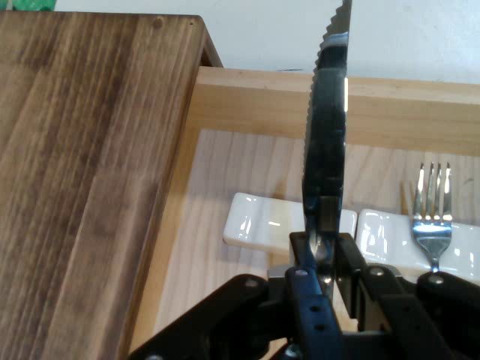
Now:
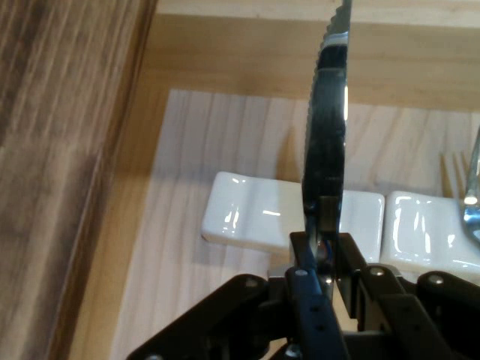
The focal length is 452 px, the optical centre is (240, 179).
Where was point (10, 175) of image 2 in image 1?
[101, 194]
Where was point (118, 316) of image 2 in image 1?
[160, 298]
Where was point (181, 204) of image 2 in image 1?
[208, 216]
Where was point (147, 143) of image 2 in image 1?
[182, 169]
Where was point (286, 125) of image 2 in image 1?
[287, 158]
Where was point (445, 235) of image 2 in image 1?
[399, 241]
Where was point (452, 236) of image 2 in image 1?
[405, 242]
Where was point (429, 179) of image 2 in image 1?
[391, 201]
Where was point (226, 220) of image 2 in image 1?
[241, 228]
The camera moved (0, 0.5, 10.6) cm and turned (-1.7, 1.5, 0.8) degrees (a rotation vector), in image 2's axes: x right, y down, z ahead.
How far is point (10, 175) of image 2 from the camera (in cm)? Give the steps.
Match in image 1: (101, 194)
Lens distortion: small
With the camera's turn undone = (101, 194) rotated by (1.7, -1.5, -0.8) degrees = (88, 183)
Disparity in x = 88 − 10 = 78 px
Pixels from centre = 88 − 240 = -152 px
Depth = (focal length × move right − pixels from centre × move ahead) ÷ disparity = (452 × 0 − (-152) × 10.6) ÷ 78 = (0 − (-1611.2)) ÷ 78 = 1611.2 ÷ 78 = 20.7 cm
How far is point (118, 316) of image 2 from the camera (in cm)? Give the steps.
Match in image 1: (160, 298)
Lens distortion: small
With the camera's turn undone = (160, 298) rotated by (1.7, -1.5, -0.8) degrees = (150, 285)
Disparity in x = 150 − 118 = 32 px
Pixels from centre = 150 − 240 = -90 px
Depth = (focal length × move right − pixels from centre × move ahead) ÷ disparity = (452 × 0 − (-90) × 10.6) ÷ 32 = (0 − (-954)) ÷ 32 = 954 ÷ 32 = 29.8 cm
